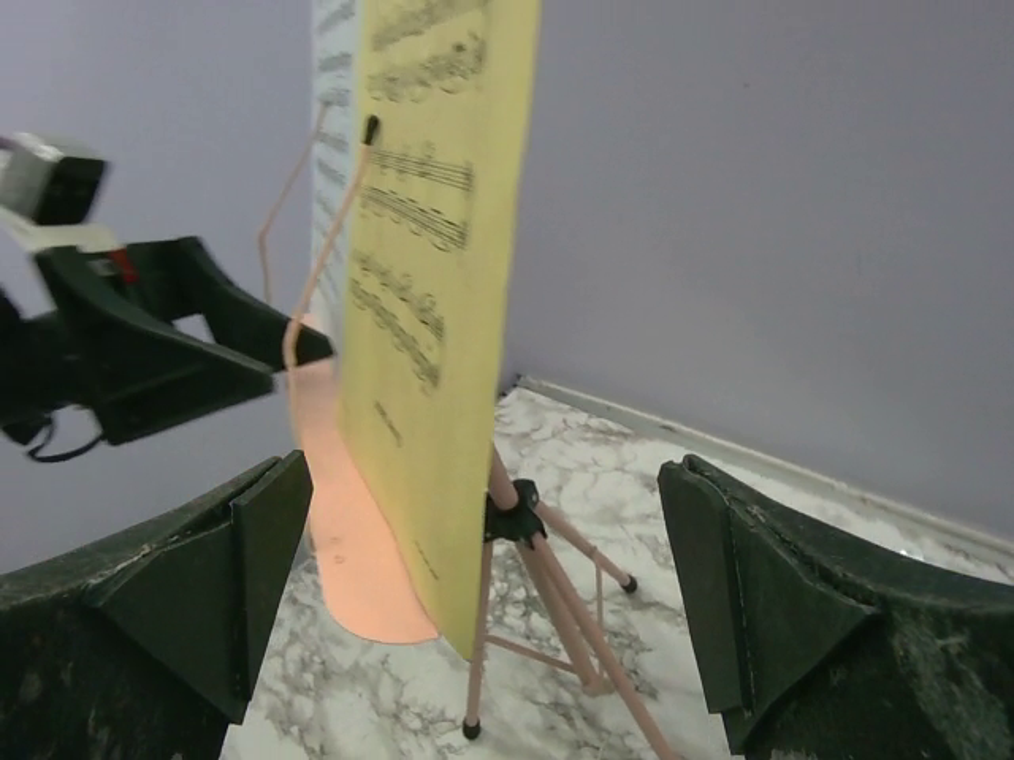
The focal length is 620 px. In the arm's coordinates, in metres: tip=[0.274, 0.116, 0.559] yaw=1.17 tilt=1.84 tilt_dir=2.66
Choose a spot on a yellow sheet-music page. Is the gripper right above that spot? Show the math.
Yellow sheet-music page: pixel (438, 436)
Going straight down, the gripper lands: below the picture
Offset right in the picture ≈ -0.029 m
Offset up in the picture ≈ 0.056 m
Picture right, in the arm's axes = (cos(yaw), sin(yaw)) = (cos(1.17), sin(1.17)) = (0.390, 0.921)
Picture up, in the arm's axes = (-sin(yaw), cos(yaw)) = (-0.921, 0.390)
Move = offset right × picture right + offset up × picture up = -0.029 × (0.390, 0.921) + 0.056 × (-0.921, 0.390) = (-0.063, -0.005) m
Goal = tip + move = (0.274, 0.116) + (-0.063, -0.005) = (0.211, 0.111) m
Distance to move = √((-0.063)² + (-0.005)²) = 0.063 m
Lined up (within 0.02 m)? 0.063 ≥ 0.02, so no
